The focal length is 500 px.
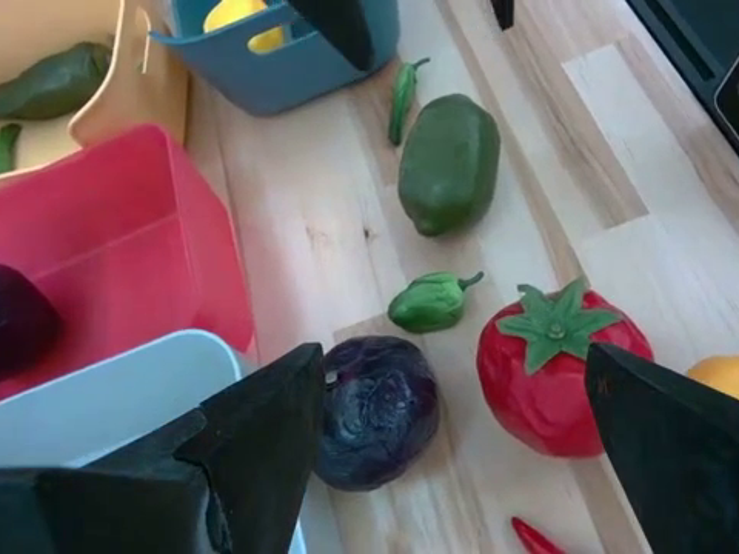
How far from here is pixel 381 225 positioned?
0.286 metres

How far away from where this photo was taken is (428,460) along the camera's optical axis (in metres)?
0.233

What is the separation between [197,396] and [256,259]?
0.086 m

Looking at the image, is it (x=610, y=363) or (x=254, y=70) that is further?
(x=254, y=70)

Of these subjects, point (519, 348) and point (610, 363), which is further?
point (519, 348)

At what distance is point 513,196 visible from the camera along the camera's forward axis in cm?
26.9

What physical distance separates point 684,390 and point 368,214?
0.227 meters

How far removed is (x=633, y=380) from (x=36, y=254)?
35.0cm

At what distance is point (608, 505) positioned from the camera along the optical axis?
20.4cm

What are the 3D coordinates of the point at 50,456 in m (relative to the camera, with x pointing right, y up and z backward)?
(-0.164, -0.092, -0.268)

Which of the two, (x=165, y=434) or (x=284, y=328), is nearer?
(x=165, y=434)

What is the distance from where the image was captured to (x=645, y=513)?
81 millimetres

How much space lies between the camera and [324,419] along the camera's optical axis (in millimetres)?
197

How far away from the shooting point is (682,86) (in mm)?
264

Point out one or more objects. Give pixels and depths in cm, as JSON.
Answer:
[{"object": "dark purple vegetable", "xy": [376, 407], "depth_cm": 19.2}, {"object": "small green pepper", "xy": [434, 300], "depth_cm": 24.0}, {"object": "red tomato", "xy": [551, 370], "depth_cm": 17.4}]

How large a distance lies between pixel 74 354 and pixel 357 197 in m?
0.193

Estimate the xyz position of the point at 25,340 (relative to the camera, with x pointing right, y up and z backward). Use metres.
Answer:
(-0.188, -0.035, -0.287)

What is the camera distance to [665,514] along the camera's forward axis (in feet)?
0.247
